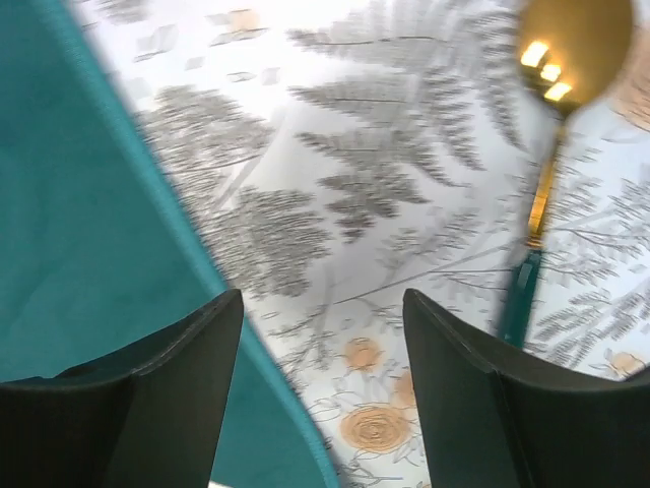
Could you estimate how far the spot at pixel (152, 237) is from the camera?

about 7.2 inches

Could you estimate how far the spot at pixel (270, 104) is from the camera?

about 6.3 inches

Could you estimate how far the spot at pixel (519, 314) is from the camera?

about 7.4 inches

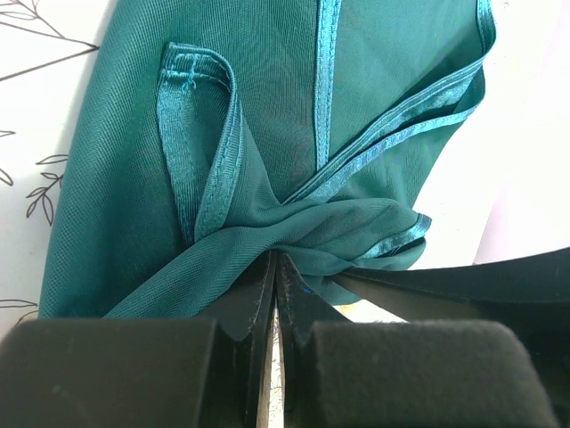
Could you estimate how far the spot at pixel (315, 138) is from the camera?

about 6.0 inches

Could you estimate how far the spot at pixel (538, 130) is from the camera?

about 18.6 inches

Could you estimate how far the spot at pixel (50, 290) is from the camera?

about 3.5 inches

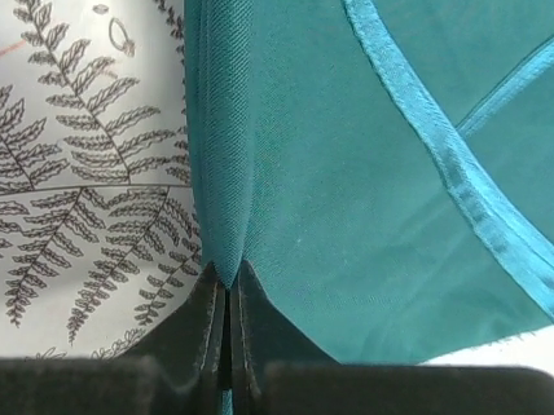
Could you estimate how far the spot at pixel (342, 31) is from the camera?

about 5.6 inches

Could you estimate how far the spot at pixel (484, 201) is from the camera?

about 8.2 inches

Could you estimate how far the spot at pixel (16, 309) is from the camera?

about 5.4 inches

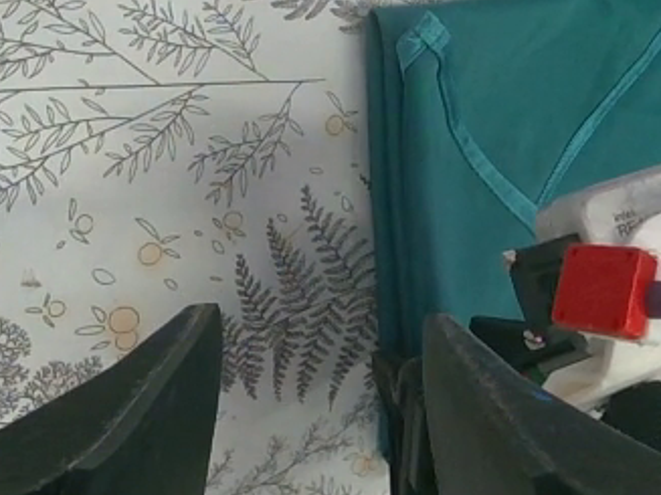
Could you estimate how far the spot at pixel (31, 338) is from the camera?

about 9.8 inches

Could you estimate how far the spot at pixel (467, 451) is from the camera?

about 4.0 inches

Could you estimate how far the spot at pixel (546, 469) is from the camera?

about 3.0 inches

